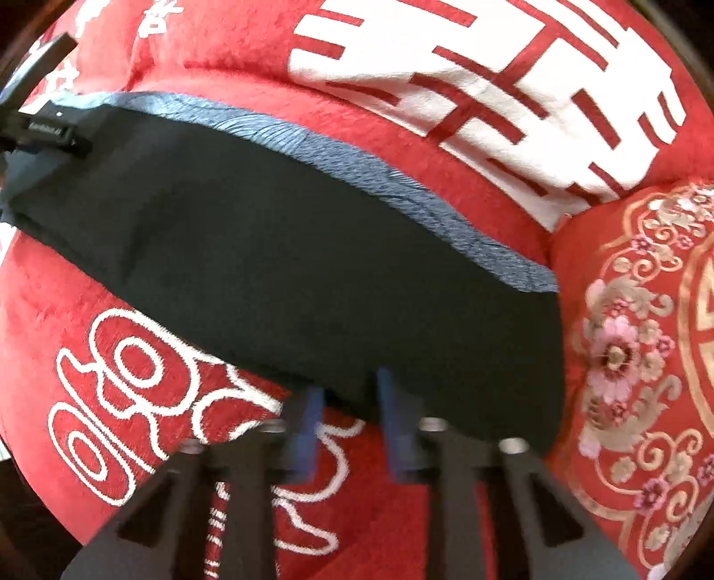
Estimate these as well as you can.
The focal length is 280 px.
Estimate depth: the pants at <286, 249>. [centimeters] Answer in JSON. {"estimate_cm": 16.0}
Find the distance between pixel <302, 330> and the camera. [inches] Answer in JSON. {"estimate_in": 5.8}
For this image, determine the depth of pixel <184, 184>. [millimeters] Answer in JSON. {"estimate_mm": 159}
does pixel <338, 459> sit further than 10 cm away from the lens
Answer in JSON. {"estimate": true}
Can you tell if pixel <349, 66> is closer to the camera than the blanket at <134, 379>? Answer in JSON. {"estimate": false}
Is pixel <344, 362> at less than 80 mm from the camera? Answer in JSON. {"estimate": false}
